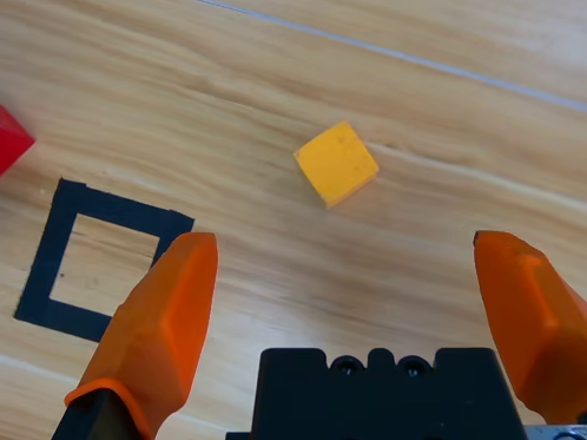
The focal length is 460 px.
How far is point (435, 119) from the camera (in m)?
0.325
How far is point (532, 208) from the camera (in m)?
0.320
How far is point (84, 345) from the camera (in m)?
0.318
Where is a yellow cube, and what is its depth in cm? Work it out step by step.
Position in the image: (336, 163)
Edges: (317, 136), (357, 190)
Apparent size = sqrt((357 - 317)^2 + (190 - 136)^2) = 67 px
Physical size: about 4.2 cm
Depth = focal length * physical size / apparent size = 460 * 4.2 / 67 = 28.8 cm
